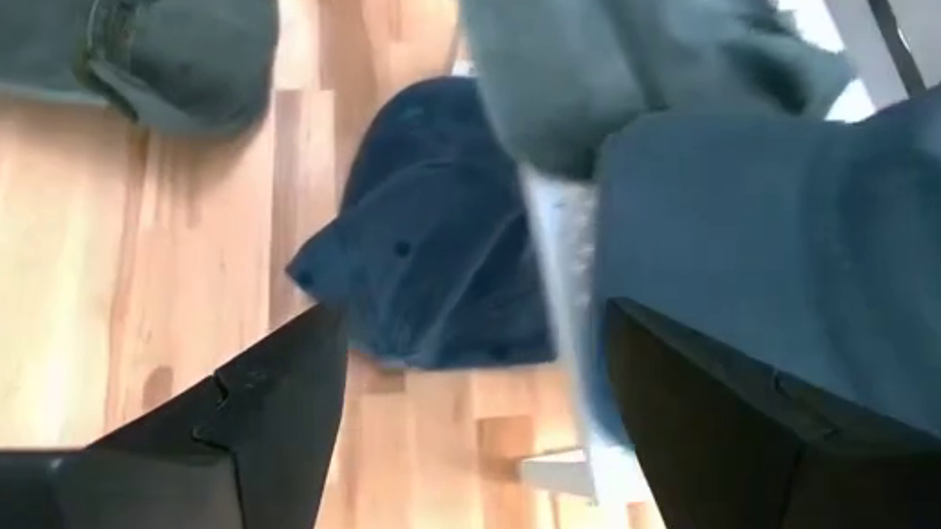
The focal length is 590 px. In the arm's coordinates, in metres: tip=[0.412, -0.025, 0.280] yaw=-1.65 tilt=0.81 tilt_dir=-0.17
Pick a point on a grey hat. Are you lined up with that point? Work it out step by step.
Grey hat: pixel (625, 28)
Where the gripper would land, going straight down: (401, 443)
Offset right in the picture ≈ 0.093 m
Offset up in the picture ≈ 0.172 m
Picture right, in the arm's axes = (cos(yaw), sin(yaw)) = (cos(-1.65), sin(-1.65)) = (-0.079, -0.997)
Picture up, in the arm's axes = (-sin(yaw), cos(yaw)) = (0.997, -0.079)
Move = offset right · picture right + offset up · picture up = 0.093 · (-0.079, -0.997) + 0.172 · (0.997, -0.079) = (0.164, -0.106) m
Target = tip + move = (0.412, -0.025) + (0.164, -0.106) = (0.576, -0.131) m
Distance to move = √(0.164² + (-0.106)²) = 0.195 m
Lined up (within 0.02 m)? 0.195 ≥ 0.02, so no
